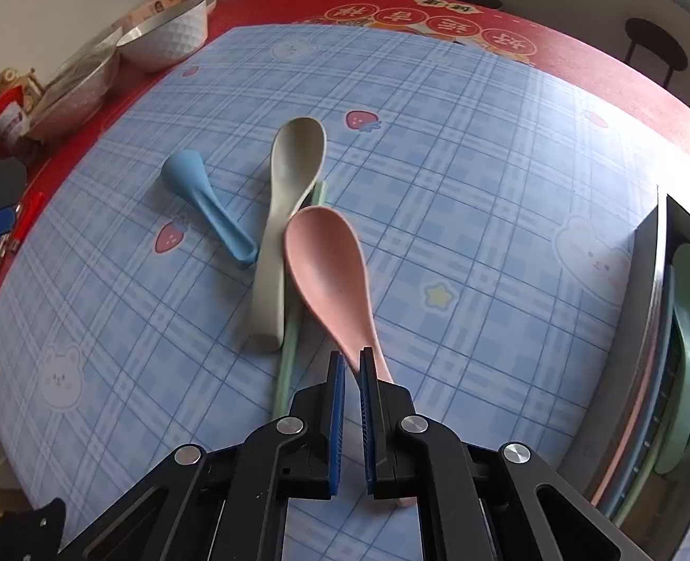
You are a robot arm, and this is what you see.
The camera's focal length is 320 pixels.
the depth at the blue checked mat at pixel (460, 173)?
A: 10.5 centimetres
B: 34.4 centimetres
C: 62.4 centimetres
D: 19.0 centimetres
D: 19.0 centimetres
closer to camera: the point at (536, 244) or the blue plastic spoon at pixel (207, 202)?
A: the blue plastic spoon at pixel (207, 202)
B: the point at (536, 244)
B: the point at (536, 244)
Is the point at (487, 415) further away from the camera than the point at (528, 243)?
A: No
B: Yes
A: No
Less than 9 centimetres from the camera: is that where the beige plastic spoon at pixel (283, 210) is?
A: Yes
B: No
B: No
